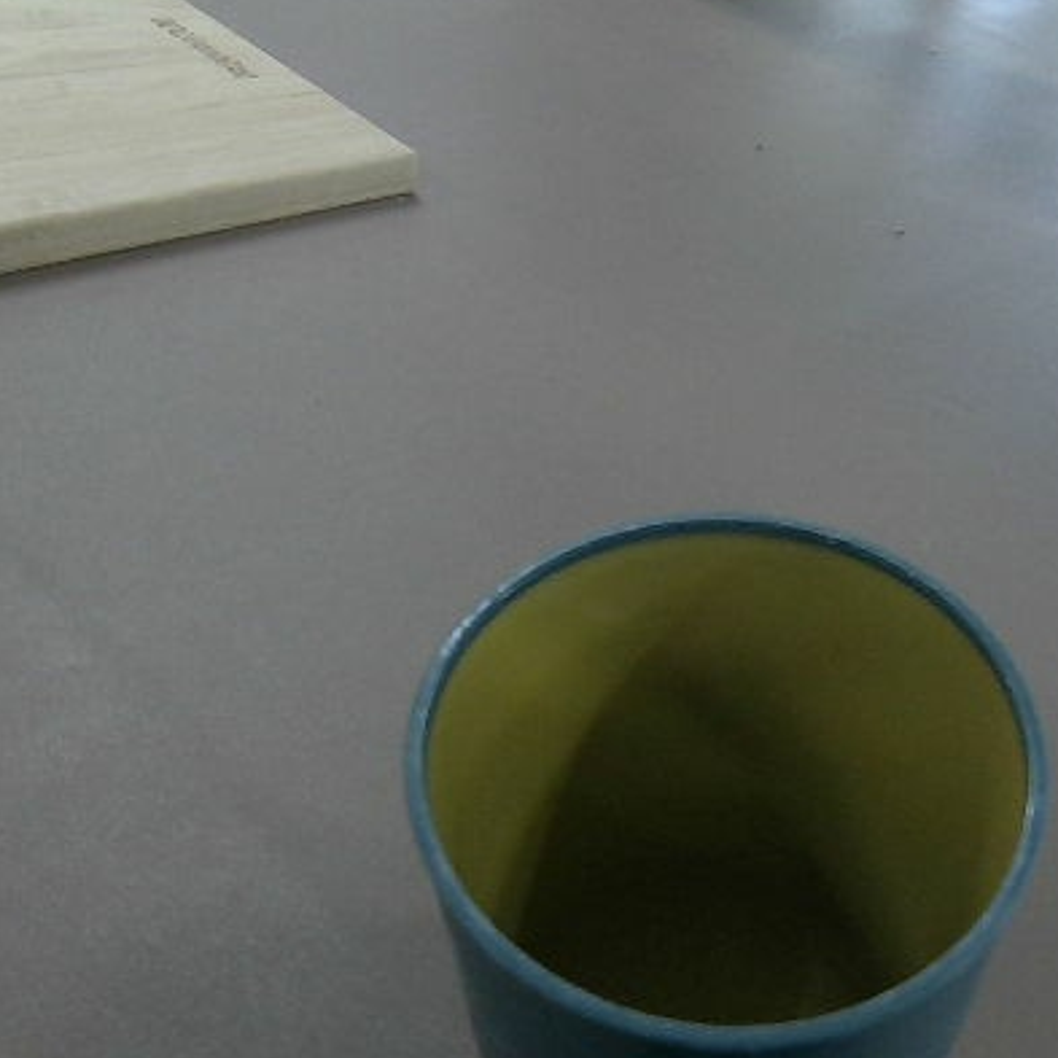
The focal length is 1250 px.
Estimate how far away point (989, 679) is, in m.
0.168
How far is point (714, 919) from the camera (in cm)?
23.7
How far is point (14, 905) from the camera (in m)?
0.235
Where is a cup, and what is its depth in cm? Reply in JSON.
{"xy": [725, 763], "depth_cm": 21.5}
